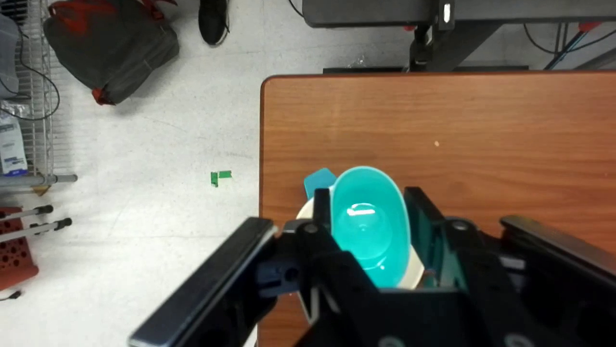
What's the camera's distance to the point at (31, 46), in meters? -> That's 1.106 m.
Report the depth value at the point at (182, 117). [meters] -> I'd say 1.141 m.
How far back from the lens is the point at (410, 240), in meters? -> Its depth is about 0.162 m.
Estimate the distance between the camera and the point at (23, 261). [meters] -> Roughly 1.155 m.
Tell me the distance from the viewpoint to the point at (500, 34). [meters] -> 1.045 m from the camera.
